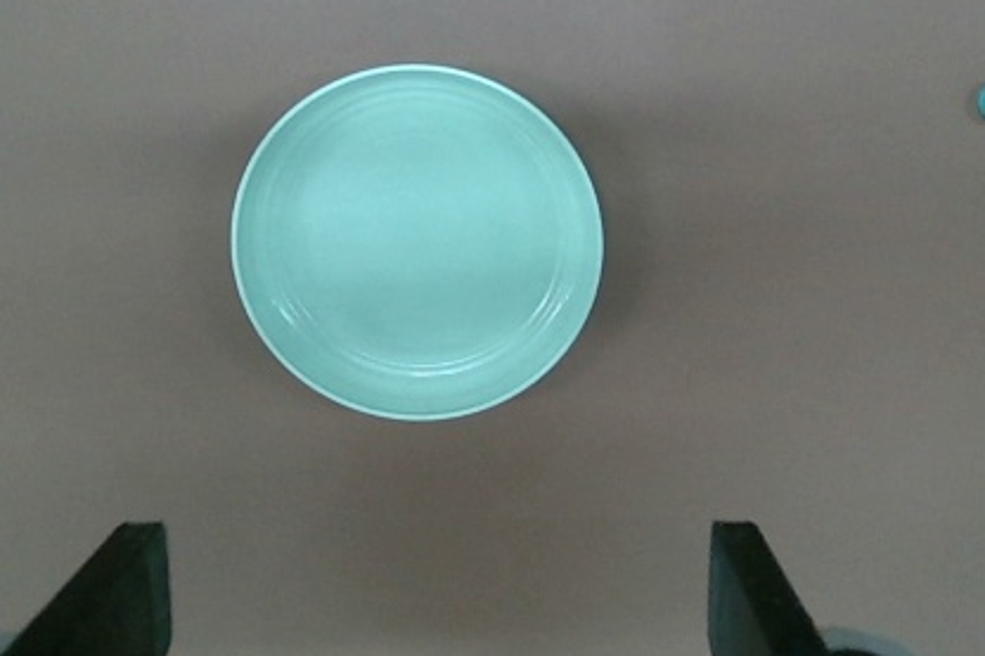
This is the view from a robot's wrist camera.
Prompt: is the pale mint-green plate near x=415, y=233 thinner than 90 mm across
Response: no

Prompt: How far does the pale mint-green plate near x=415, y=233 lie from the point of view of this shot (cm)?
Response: 51.0 cm

